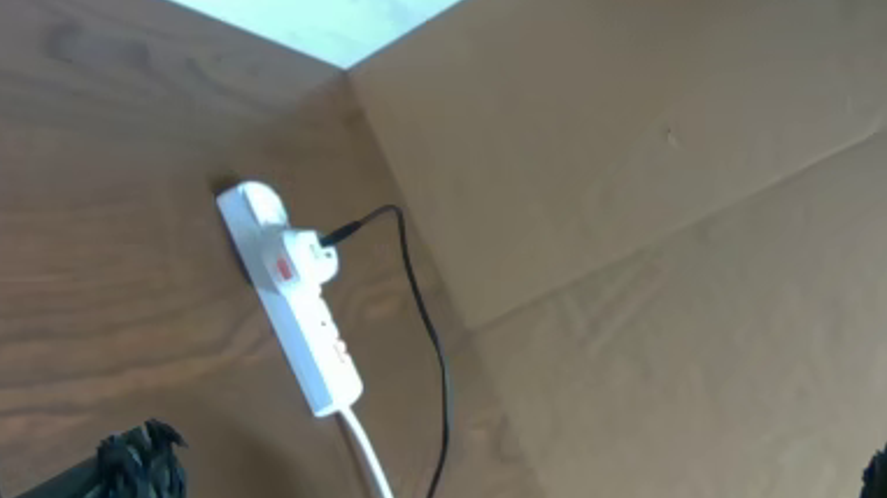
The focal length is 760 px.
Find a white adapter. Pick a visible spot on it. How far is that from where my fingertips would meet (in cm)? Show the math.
Where the fingertips would meet: at (516, 483), depth: about 9.5 cm
White adapter: at (289, 261), depth: about 60.9 cm
Forward = object depth - fingertip depth = 60.9 - 9.5 = 51.4 cm
Right of the fingertips: about -18.7 cm
Down from the fingertips: about 0.3 cm
Distance = sqrt(forward^2 + right^2 + down^2) = sqrt(51.4^2 + (-18.7)^2 + 0.3^2) = 54.7 cm
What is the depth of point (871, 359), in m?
0.915
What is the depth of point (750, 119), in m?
0.939
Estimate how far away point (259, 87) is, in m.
0.812
